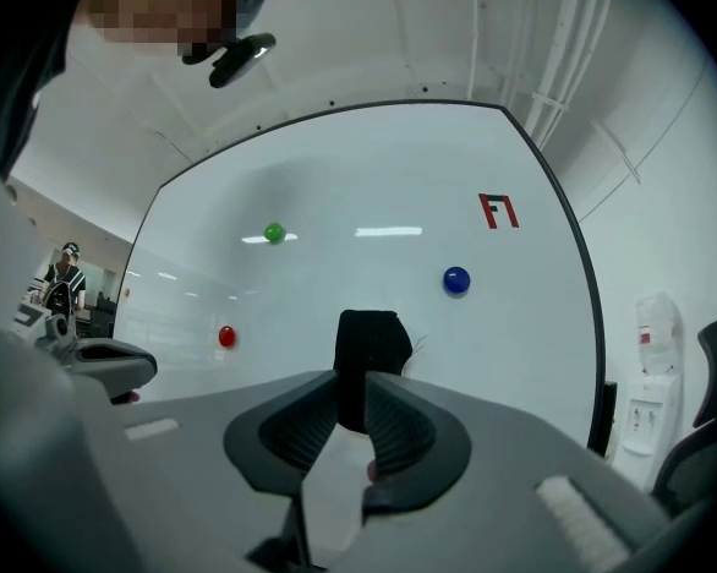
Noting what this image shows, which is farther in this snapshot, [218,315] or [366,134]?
[366,134]

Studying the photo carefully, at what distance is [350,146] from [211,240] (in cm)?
31.7

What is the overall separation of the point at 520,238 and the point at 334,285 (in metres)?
0.25

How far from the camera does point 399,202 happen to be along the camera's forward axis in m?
0.24

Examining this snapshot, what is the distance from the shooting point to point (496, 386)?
16.1 cm

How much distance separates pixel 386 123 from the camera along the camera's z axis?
0.29 m

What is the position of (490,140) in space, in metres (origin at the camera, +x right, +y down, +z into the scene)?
(0.245, -0.266, 0.242)

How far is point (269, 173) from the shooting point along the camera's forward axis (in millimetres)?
305

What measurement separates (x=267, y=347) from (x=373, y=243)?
7.49 inches

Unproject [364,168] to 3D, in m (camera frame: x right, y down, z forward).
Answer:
(0.010, -0.189, 0.264)

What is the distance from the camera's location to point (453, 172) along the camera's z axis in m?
0.23

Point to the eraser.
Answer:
(370, 338)

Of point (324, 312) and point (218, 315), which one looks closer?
point (324, 312)

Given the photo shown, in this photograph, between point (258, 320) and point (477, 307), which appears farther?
point (258, 320)

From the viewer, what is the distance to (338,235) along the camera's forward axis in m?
0.24

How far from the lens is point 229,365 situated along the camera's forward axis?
0.22 metres

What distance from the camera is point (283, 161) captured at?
308 millimetres

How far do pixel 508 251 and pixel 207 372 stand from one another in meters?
0.46
